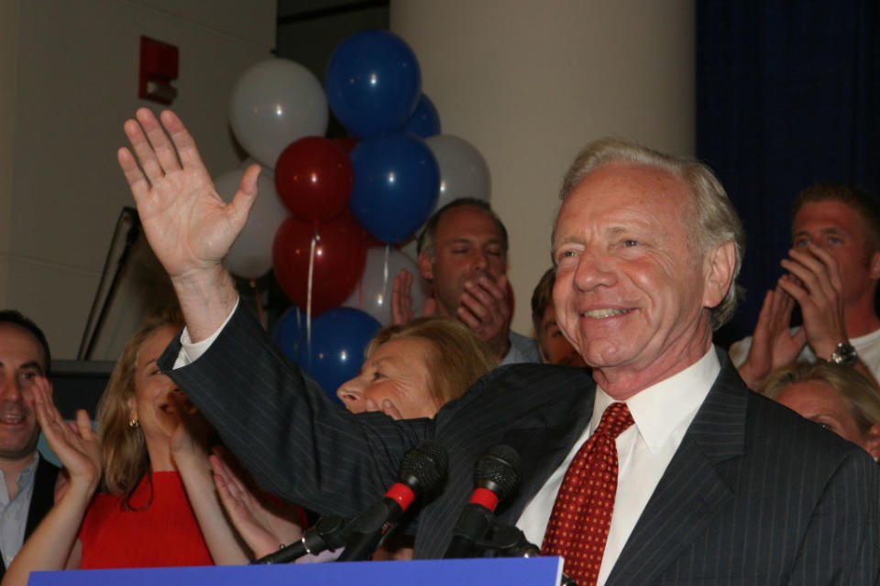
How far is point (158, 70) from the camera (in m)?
6.016
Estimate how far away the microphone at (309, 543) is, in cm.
142.5
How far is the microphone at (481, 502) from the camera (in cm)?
142.9
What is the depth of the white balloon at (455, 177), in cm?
473.8
